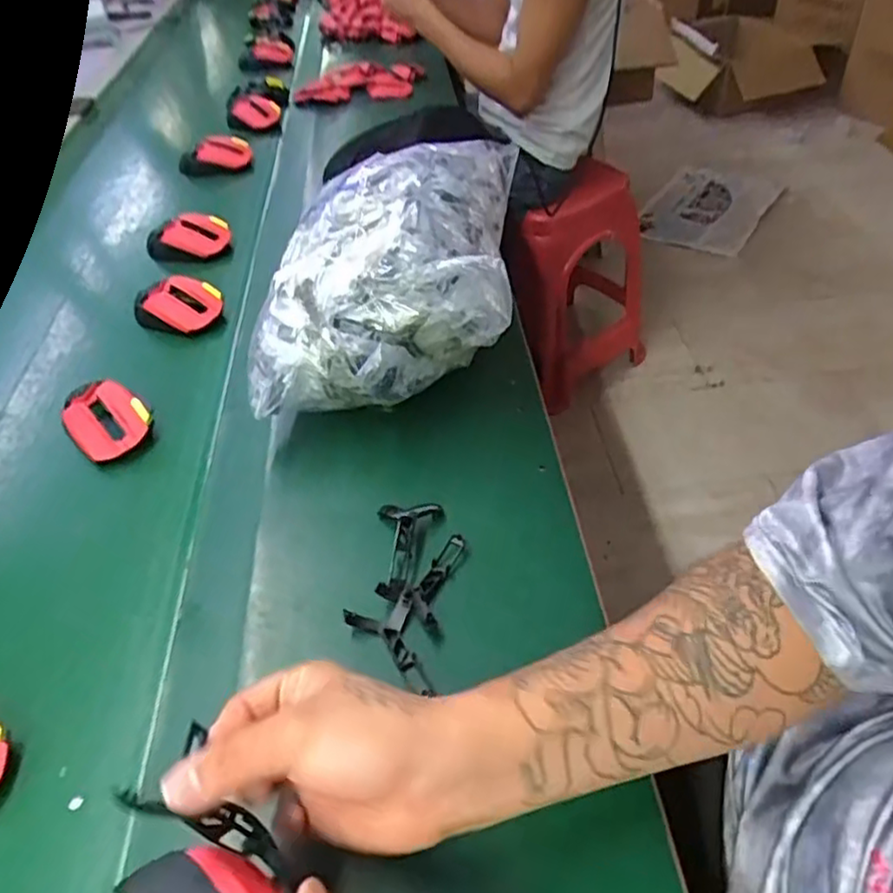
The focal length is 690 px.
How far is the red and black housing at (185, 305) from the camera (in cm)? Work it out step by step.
Edge pixels: (136, 297), (223, 315)
True size ≈ 9.6 cm
Size in pixels = sqrt((223 - 136)^2 + (315 - 297)^2) = 89 px
Distance = focal length * true size / size in pixels = 690 * 9.6 / 89 = 74.4 cm
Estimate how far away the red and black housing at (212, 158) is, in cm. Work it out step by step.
Edge pixels: (179, 161), (253, 155)
True size ≈ 11.1 cm
Size in pixels = sqrt((253 - 179)^2 + (161 - 155)^2) = 74 px
Distance = focal length * true size / size in pixels = 690 * 11.1 / 74 = 103.5 cm
